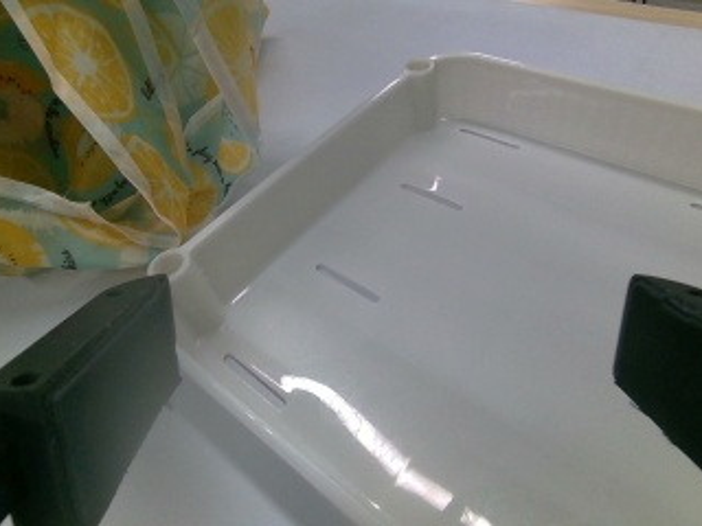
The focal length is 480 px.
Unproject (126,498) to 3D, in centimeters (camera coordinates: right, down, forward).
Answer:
(-7.5, 7.9, 15.8)

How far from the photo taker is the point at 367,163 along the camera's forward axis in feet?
0.797

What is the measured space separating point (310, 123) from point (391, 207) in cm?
9.5

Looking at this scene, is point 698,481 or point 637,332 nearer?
point 637,332

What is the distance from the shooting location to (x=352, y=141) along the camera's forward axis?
229 millimetres

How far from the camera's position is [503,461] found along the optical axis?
14.9 cm

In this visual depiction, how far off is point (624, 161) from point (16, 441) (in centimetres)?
24.6

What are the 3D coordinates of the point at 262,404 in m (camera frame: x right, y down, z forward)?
(-0.032, 0.051, 0.173)

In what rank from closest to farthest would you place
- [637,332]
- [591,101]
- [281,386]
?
[637,332], [281,386], [591,101]

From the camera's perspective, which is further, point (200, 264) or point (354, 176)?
point (354, 176)

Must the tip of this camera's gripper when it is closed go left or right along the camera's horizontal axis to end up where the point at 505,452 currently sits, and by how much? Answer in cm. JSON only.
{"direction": "right", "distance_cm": 4.0}

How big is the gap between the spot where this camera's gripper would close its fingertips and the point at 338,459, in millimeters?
74

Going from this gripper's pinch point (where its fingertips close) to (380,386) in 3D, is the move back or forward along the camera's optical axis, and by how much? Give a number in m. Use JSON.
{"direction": "forward", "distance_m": 0.059}

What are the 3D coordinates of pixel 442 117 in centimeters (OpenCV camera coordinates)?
(5.1, -8.2, 26.6)

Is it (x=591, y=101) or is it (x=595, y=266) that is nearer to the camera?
(x=595, y=266)

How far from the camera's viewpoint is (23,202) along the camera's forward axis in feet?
0.585

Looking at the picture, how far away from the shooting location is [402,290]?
196mm

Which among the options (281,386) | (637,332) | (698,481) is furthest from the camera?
(281,386)

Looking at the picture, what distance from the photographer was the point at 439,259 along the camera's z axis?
20.4 centimetres

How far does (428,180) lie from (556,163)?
0.062 metres

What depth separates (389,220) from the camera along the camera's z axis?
22.3 centimetres

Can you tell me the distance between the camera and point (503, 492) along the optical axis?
14.3 centimetres

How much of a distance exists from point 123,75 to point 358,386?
144 mm

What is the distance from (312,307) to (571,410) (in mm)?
102

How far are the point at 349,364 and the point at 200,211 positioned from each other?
101 millimetres

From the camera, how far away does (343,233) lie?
0.222 metres

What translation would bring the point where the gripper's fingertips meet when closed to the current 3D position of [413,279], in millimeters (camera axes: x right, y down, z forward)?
(17, 1, 87)
